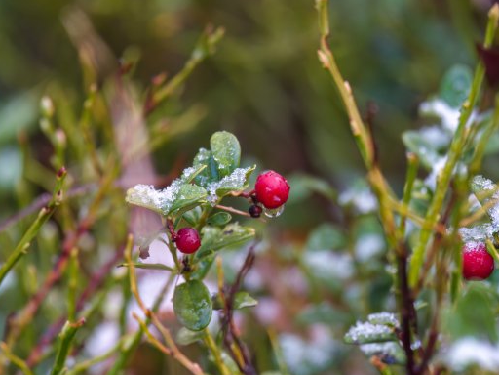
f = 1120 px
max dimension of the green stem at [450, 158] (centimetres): 6.2
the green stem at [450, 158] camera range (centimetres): 23.5
